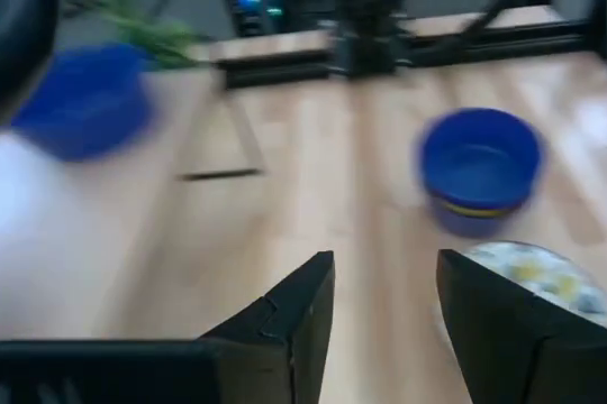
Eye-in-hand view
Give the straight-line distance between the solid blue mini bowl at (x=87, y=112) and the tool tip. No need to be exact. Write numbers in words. Twenty-six centimetres.
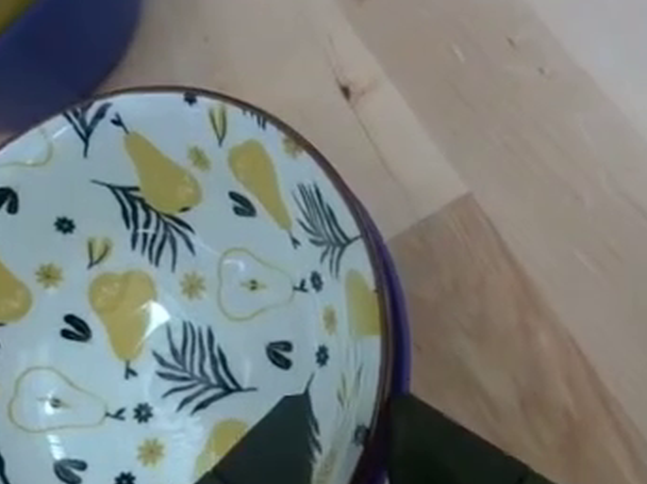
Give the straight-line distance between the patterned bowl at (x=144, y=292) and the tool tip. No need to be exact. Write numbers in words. Nine centimetres.
